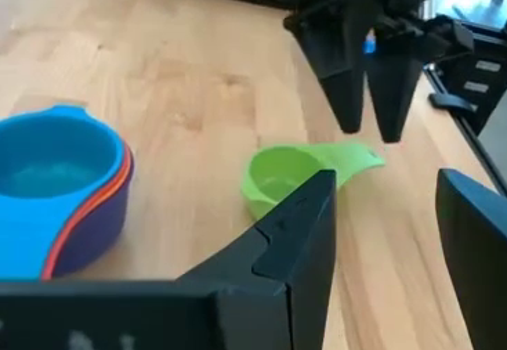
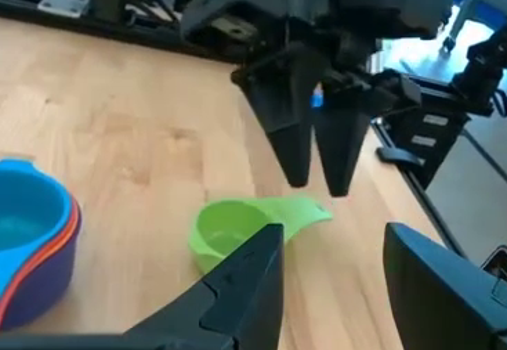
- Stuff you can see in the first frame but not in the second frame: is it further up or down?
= down
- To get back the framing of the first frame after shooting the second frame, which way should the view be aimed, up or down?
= down
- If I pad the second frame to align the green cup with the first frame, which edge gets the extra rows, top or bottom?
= bottom
